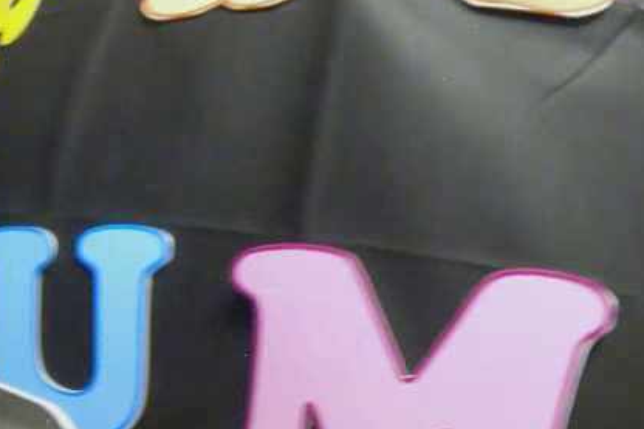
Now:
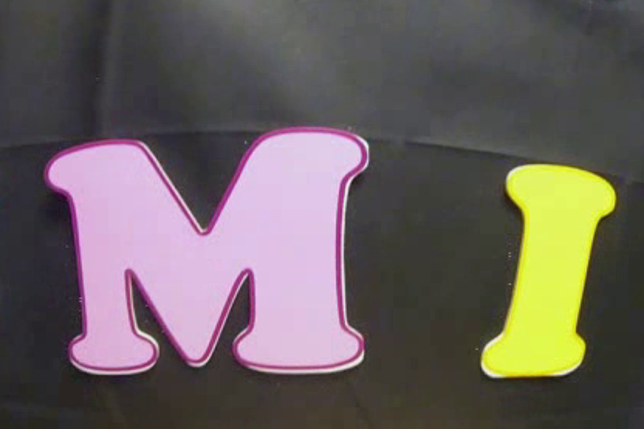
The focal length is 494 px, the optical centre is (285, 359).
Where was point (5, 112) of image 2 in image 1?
[193, 181]
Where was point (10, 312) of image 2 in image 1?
[162, 409]
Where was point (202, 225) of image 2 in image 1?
[407, 369]
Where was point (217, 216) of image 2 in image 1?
[427, 362]
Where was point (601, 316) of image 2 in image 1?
out of view
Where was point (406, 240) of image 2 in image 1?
[629, 416]
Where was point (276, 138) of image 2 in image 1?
[511, 279]
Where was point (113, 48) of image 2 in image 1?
[331, 131]
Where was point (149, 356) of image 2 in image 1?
out of view
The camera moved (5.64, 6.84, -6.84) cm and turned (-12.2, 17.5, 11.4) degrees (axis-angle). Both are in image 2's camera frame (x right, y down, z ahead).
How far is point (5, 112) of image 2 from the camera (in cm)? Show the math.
Same point in image 1: (193, 181)
Lens distortion: too large to triangulate
Depth ≈ 43.9 cm
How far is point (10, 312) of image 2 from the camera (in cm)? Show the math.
Same point in image 1: (162, 409)
Lens distortion: too large to triangulate
Depth ≈ 54.8 cm
